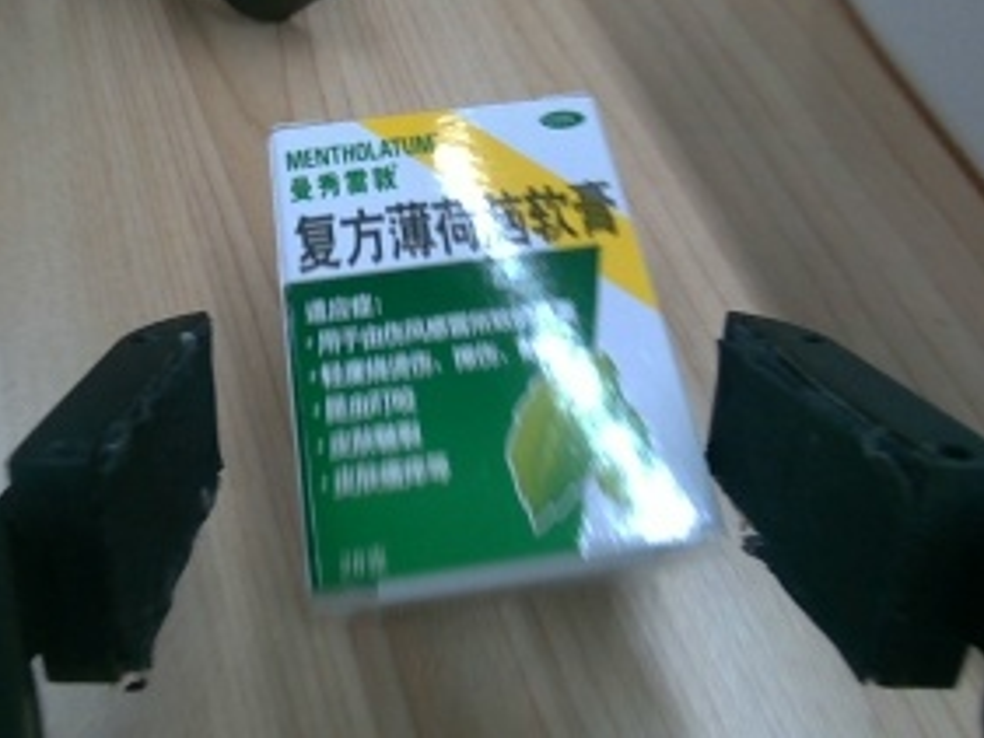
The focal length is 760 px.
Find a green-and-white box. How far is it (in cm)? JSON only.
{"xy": [499, 452], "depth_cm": 8.6}
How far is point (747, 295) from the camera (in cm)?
14.5
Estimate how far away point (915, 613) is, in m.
0.07
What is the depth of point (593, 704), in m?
0.12
